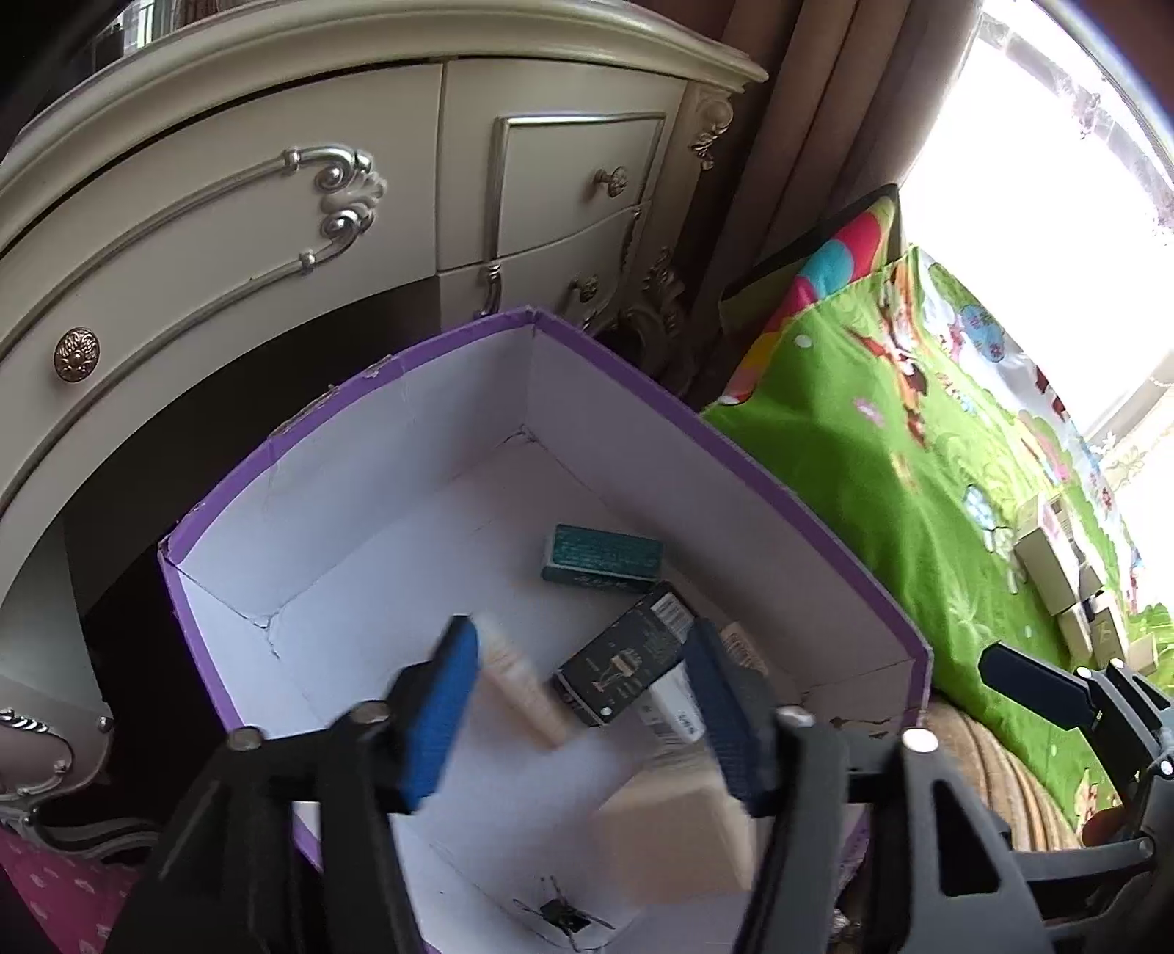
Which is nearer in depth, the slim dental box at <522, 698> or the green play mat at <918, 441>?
The slim dental box.
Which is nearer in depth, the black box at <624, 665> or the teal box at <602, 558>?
The black box.
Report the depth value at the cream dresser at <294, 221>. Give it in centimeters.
Close to 16.6cm.
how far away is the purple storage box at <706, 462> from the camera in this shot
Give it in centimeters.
Around 22.5cm.
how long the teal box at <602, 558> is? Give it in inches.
Somewhere around 2.7in.
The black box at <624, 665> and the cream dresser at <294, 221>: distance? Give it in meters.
About 0.294m, straight-line.
